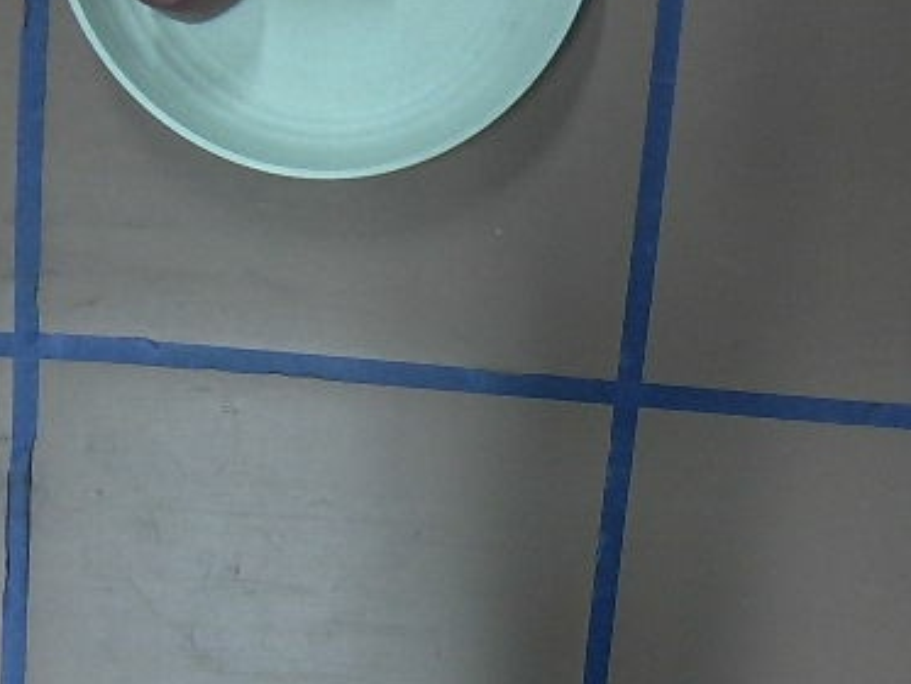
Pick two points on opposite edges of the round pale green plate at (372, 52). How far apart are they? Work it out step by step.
Physical size ≈ 17.7 cm
Edge pixels: (81, 24), (570, 24)
Apparent size = 570 - 81 = 489 px
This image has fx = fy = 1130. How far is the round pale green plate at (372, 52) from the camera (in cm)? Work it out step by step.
Depth = focal length · physical size / apparent size = 1130 · 17.7 / 489 = 40.9 cm
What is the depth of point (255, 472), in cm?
46.0
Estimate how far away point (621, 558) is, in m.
0.465
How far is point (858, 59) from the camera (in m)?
0.436
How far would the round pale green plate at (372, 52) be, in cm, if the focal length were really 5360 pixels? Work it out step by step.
Depth = focal length · physical size / apparent size = 5360 · 17.7 / 489 = 194.0 cm
